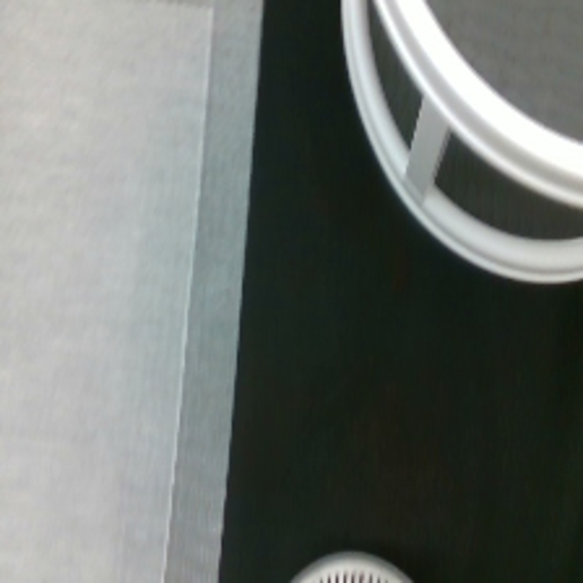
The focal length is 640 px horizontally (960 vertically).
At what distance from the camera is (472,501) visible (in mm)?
482

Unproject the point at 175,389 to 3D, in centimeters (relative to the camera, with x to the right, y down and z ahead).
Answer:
(-9.9, 5.1, 50.7)

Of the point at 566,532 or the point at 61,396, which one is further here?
the point at 61,396

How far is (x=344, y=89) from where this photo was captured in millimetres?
525

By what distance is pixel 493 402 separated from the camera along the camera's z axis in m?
0.489

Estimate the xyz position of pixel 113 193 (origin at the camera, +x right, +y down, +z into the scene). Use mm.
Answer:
(-154, -54, 528)

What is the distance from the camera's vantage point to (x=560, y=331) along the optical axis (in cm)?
49.2

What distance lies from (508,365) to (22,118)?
417mm

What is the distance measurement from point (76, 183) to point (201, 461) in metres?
0.186

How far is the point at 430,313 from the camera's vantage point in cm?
50.0

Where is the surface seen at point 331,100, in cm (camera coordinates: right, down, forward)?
(2.5, -10.5, 52.5)

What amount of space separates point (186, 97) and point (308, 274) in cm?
14.4

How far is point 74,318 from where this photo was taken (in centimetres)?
51.9

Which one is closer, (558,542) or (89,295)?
(558,542)

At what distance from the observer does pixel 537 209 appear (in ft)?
1.598

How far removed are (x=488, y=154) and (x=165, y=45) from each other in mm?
304

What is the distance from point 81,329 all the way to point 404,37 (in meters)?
0.310

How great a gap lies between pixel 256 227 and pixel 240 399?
9.3cm

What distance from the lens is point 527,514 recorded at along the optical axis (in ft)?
1.570

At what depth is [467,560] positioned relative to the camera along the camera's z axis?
1.566 feet
